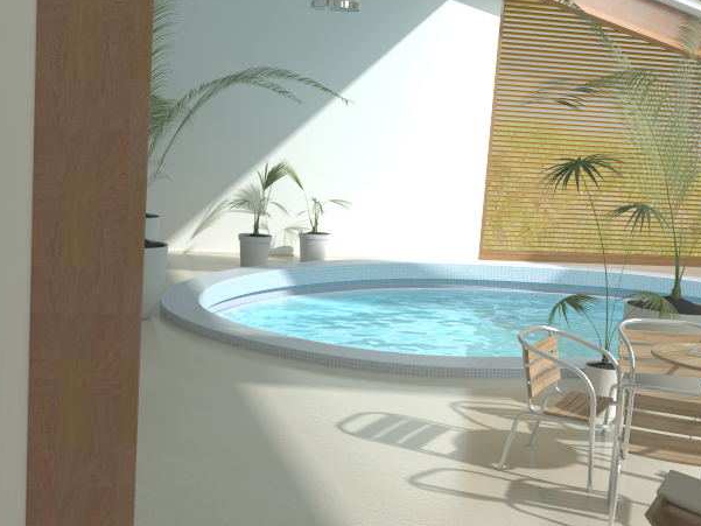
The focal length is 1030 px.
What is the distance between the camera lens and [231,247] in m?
13.4

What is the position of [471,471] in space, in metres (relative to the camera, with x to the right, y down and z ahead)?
(0.64, 1.11, 5.53)

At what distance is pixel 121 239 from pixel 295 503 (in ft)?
7.98

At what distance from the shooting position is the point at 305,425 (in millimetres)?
6134

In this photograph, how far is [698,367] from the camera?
16.9 ft

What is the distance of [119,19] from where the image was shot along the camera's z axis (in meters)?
2.70

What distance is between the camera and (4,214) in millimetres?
1292

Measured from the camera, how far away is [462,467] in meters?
5.60

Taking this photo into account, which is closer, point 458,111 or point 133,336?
point 133,336

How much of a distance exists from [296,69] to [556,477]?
8687mm

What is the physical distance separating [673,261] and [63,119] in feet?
45.1

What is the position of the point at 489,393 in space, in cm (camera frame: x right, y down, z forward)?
(96, 90, 721)

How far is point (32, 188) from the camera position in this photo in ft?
8.60

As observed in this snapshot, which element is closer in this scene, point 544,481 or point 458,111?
point 544,481

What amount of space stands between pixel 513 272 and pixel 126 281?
36.5 feet

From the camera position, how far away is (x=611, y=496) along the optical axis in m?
4.77

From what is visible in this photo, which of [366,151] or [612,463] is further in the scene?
[366,151]

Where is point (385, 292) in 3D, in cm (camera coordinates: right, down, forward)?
(43, 36, 1282)

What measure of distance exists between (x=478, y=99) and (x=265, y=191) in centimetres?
313

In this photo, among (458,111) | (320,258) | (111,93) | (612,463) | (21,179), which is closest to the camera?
(21,179)

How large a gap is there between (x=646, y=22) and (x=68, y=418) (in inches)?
502

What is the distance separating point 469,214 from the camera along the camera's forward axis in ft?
46.5

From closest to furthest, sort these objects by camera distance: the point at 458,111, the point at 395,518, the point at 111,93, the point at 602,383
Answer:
the point at 111,93
the point at 395,518
the point at 602,383
the point at 458,111
